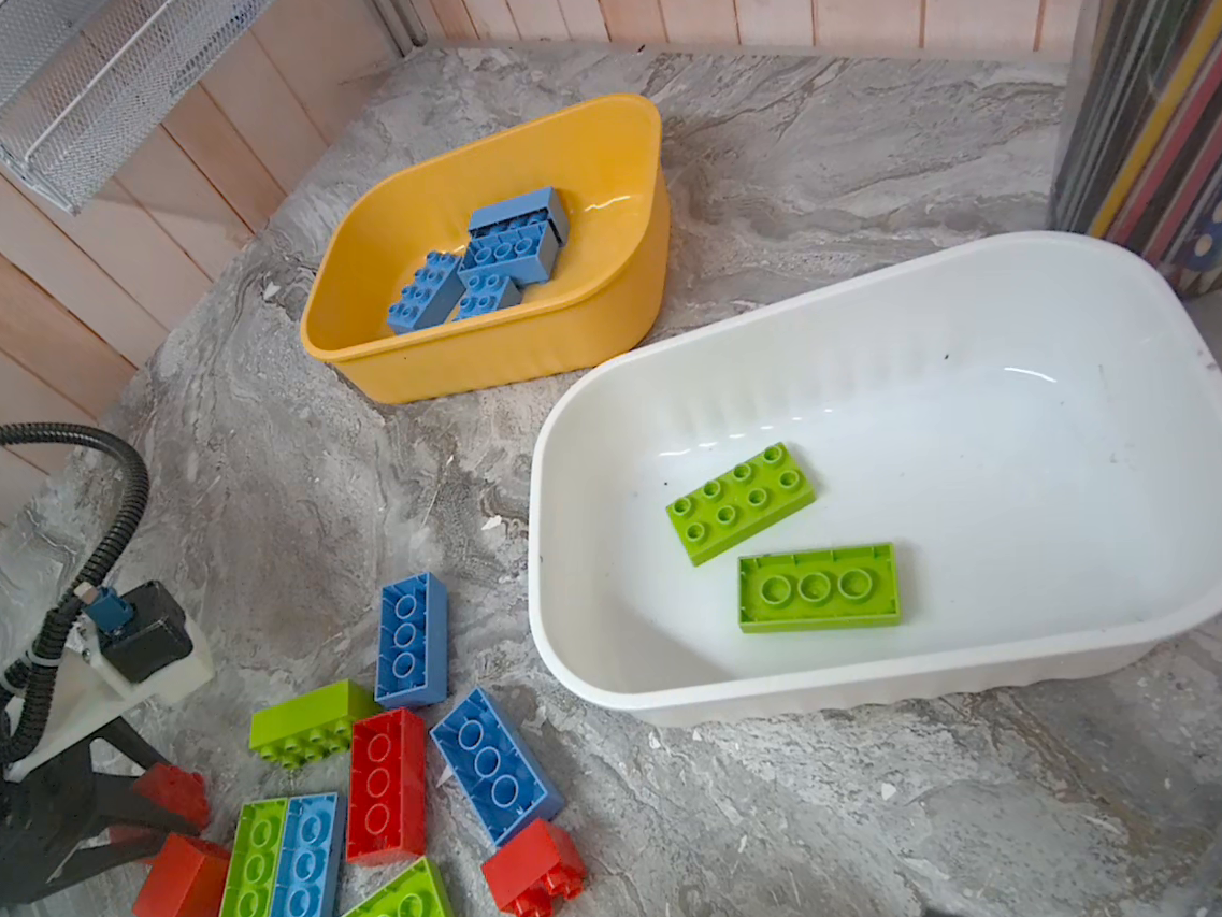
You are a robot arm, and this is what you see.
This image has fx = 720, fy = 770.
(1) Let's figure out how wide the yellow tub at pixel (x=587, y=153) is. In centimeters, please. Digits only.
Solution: 24.7
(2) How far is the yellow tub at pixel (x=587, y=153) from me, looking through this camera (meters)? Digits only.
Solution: 0.476
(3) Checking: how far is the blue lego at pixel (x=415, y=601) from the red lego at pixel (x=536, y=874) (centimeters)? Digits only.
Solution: 15.5
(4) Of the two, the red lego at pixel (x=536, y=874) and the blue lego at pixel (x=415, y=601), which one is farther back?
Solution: blue lego
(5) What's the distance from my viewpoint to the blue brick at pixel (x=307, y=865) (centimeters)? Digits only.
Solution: 36.0
